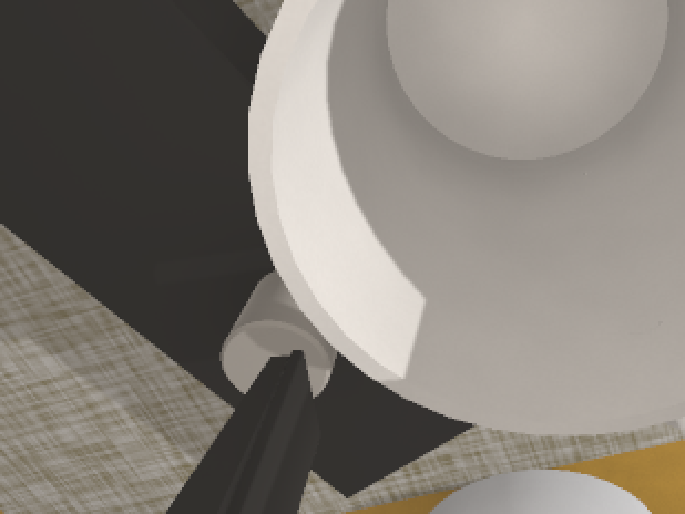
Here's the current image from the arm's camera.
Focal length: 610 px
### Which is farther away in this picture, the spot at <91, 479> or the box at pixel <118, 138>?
the spot at <91, 479>

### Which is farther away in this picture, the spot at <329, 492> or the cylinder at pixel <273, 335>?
the spot at <329, 492>

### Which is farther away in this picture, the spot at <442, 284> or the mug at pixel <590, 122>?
the mug at pixel <590, 122>

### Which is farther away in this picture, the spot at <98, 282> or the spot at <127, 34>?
the spot at <98, 282>

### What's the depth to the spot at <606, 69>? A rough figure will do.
16 cm

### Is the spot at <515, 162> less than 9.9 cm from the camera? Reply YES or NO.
NO

